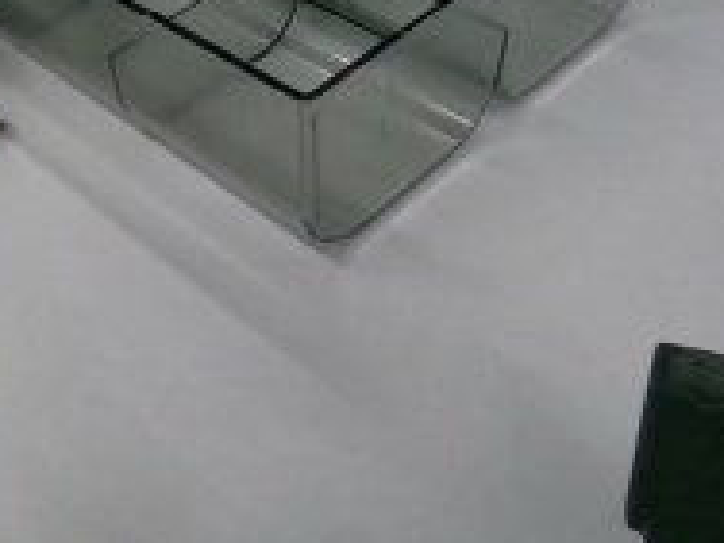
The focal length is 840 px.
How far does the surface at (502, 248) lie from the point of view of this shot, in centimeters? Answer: ~18.1 centimeters.
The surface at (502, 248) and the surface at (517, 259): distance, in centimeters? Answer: ~0.4 centimeters.
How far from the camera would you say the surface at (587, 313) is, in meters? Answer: ~0.170 meters.
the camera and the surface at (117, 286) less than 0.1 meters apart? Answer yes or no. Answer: No.
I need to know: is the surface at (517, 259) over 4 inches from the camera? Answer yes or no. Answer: Yes.
